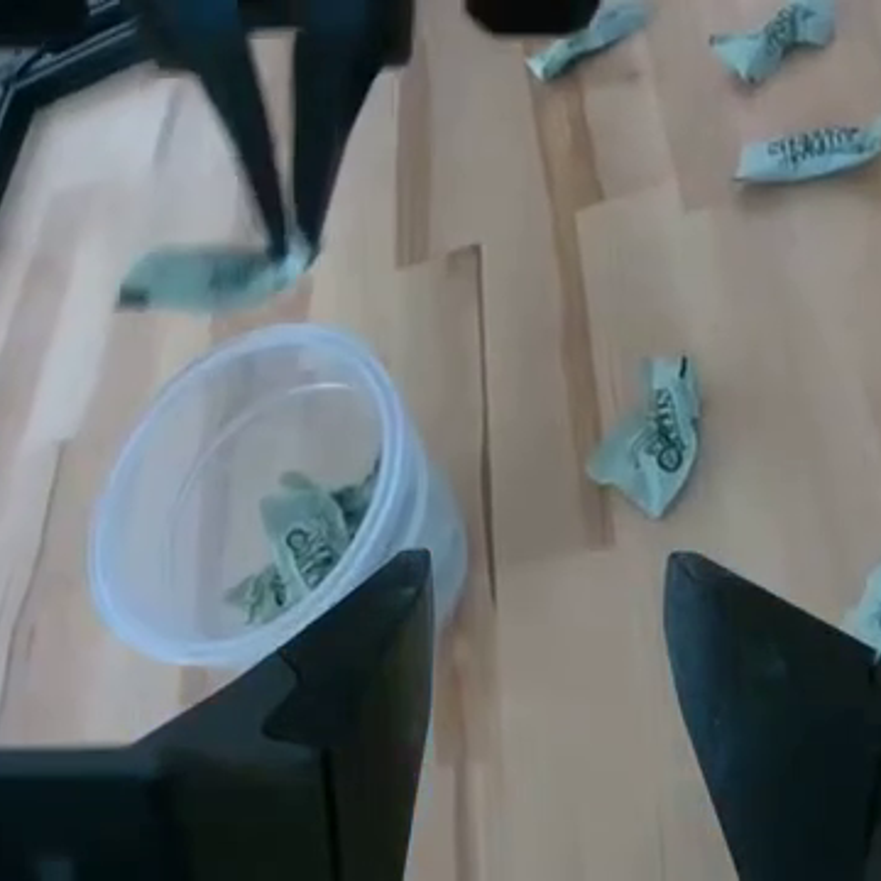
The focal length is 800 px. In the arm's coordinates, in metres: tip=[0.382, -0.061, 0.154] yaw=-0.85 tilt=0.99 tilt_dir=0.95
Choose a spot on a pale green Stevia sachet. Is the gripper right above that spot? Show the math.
Pale green Stevia sachet: at (828, 150)
Where the gripper would land: (691, 790)
Offset right in the picture: about 0.087 m
Offset up in the picture: about 0.211 m
Picture right, in the arm's axes = (cos(yaw), sin(yaw)) = (cos(-0.85), sin(-0.85)) = (0.660, -0.751)
Picture up, in the arm's axes = (-sin(yaw), cos(yaw)) = (0.751, 0.660)
Move = offset right * picture right + offset up * picture up = 0.087 * (0.660, -0.751) + 0.211 * (0.751, 0.660) = (0.216, 0.074) m
New position = tip + move = (0.382, -0.061) + (0.216, 0.074) = (0.598, 0.013) m
Distance to move = sqrt(0.216^2 + 0.074^2) = 0.228 m
Lined up (within 0.02 m)? 0.228 >= 0.02, so no
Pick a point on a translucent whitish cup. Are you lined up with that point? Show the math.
Translucent whitish cup: at (285, 405)
Where the gripper would land: (691, 790)
Offset right in the picture: about -0.105 m
Offset up in the picture: about 0.114 m
Picture right, in the arm's axes = (cos(yaw), sin(yaw)) = (cos(-0.85), sin(-0.85)) = (0.660, -0.751)
Picture up, in the arm's axes = (-sin(yaw), cos(yaw)) = (0.751, 0.660)
Move = offset right * picture right + offset up * picture up = -0.105 * (0.660, -0.751) + 0.114 * (0.751, 0.660) = (0.016, 0.154) m
New position = tip + move = (0.382, -0.061) + (0.016, 0.154) = (0.398, 0.093) m
Distance to move = sqrt(0.016^2 + 0.154^2) = 0.155 m
Lined up (within 0.02 m)? 0.155 >= 0.02, so no
